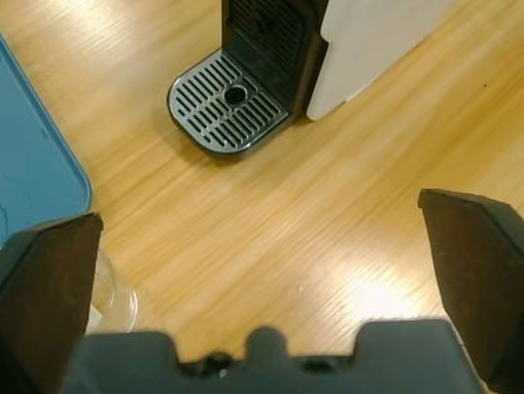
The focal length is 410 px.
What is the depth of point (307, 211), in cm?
33.8
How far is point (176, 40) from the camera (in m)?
0.374
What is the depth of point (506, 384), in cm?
8.6
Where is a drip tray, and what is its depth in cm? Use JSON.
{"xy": [219, 106], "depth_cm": 32.9}
